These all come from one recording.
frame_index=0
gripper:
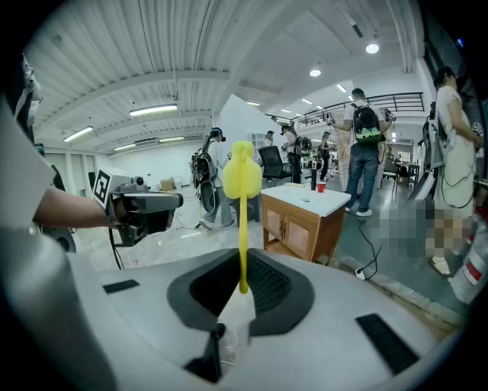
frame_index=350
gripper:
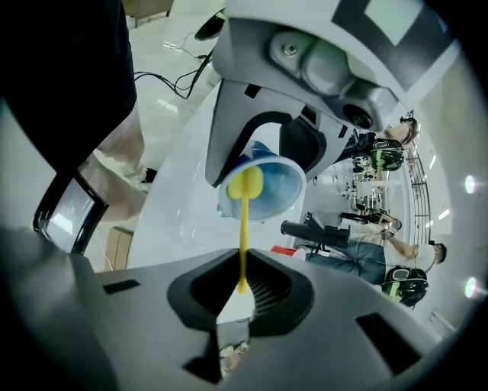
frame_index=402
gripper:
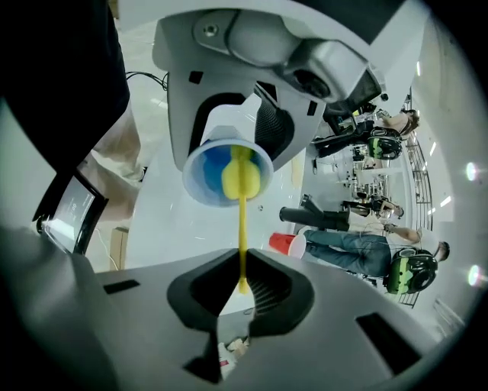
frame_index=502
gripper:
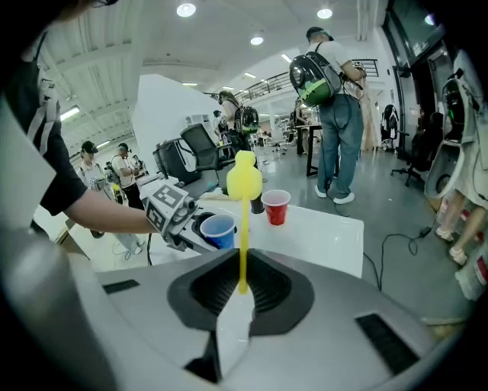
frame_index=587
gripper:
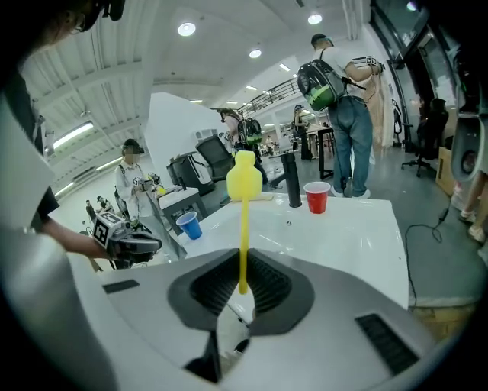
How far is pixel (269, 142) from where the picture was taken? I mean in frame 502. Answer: ~4.44 m.
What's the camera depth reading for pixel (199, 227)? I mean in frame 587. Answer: ~0.38 m.
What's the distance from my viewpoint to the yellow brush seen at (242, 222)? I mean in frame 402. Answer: ~0.12 m.
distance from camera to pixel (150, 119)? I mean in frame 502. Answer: ~2.22 m.
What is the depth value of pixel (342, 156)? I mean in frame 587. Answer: ~0.90 m.
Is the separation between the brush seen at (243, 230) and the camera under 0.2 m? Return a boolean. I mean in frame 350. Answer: True
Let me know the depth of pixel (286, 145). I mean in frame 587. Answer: ~4.27 m.
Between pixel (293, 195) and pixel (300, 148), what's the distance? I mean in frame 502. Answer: ~2.23 m.
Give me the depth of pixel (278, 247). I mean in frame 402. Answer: ~0.27 m.
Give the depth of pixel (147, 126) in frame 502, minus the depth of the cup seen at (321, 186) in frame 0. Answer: 1.39 m.
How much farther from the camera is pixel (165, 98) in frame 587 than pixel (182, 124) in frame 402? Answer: 2.40 m.
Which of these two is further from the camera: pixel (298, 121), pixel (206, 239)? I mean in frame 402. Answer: Pixel (206, 239).
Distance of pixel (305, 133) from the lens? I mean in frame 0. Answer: ~5.48 m.
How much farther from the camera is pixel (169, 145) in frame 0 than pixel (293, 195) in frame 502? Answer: 3.43 m.
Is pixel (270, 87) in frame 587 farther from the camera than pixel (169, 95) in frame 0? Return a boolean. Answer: True
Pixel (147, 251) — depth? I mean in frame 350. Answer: ~0.15 m.
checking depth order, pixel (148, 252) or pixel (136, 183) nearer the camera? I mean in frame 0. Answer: Pixel (136, 183).
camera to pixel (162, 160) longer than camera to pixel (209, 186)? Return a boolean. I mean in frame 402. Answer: True
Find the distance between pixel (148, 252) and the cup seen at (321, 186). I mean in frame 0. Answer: ~2.36 m.
